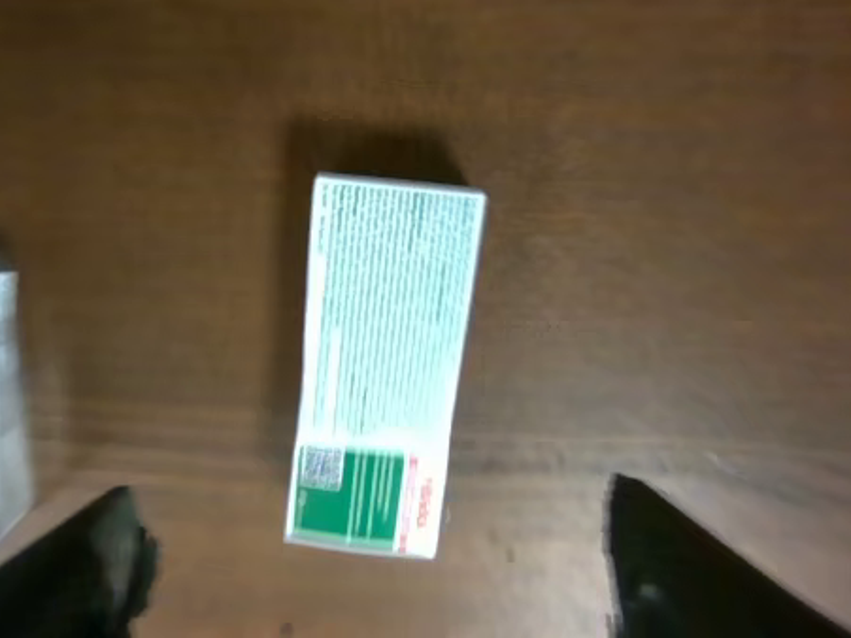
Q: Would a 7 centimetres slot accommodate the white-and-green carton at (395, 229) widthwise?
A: Yes.
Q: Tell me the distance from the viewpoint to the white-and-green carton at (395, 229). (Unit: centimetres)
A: 18.4 centimetres.
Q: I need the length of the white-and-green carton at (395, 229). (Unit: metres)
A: 0.122 metres.
